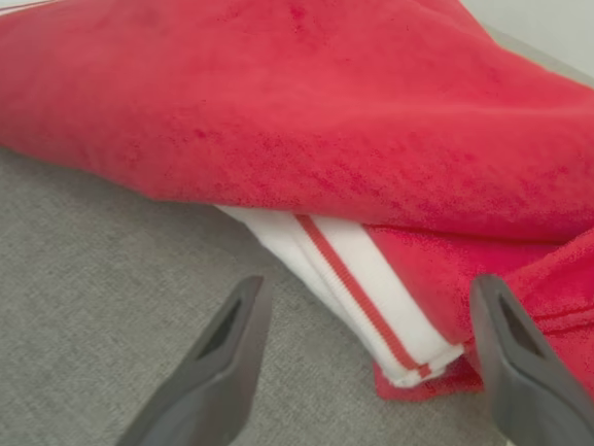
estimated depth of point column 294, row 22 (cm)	18.9
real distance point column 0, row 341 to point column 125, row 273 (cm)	4.4
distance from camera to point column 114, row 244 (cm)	20.5
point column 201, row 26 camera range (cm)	19.6
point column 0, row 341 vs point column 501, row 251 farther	point column 0, row 341
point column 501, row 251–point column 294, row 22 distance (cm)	11.2
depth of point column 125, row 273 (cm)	19.6
